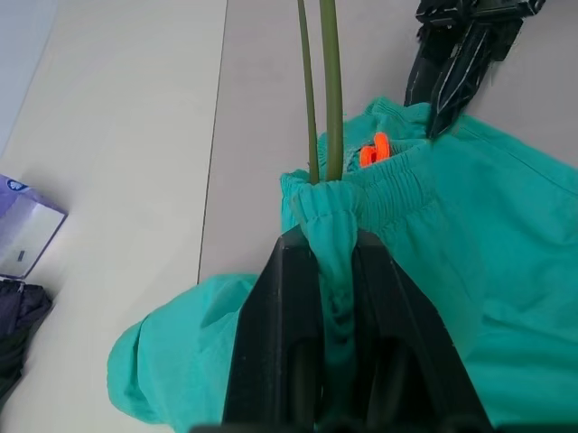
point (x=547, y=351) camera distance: 7.7 inches.
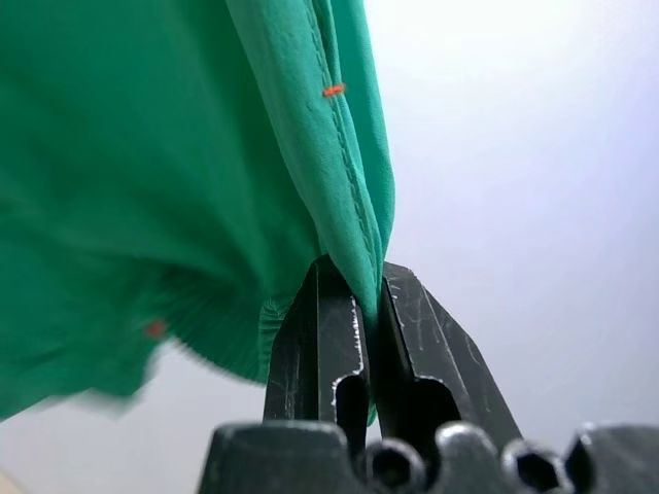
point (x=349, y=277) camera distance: 2.8 inches.
